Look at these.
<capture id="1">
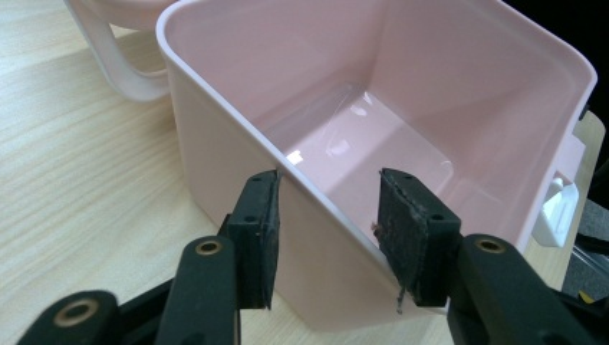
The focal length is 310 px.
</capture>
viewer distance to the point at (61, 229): 0.19 m
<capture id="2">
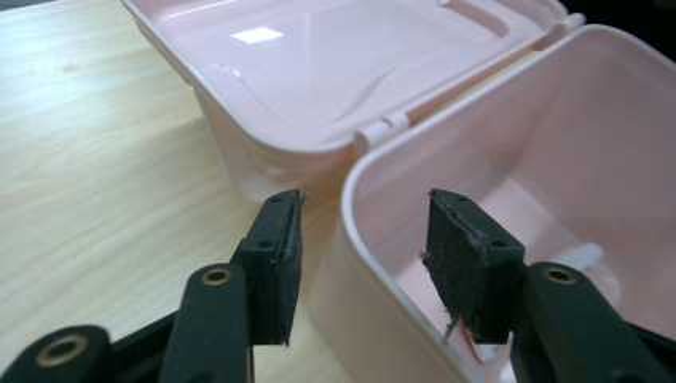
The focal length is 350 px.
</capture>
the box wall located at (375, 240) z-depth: 0.24 m
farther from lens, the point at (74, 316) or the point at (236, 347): the point at (74, 316)
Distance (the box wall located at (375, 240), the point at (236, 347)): 0.19 m
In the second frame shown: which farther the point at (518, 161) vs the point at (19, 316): the point at (518, 161)
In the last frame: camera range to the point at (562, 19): 0.20 m
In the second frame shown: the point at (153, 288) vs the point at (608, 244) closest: the point at (153, 288)
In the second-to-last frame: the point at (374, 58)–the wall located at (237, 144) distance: 0.22 m
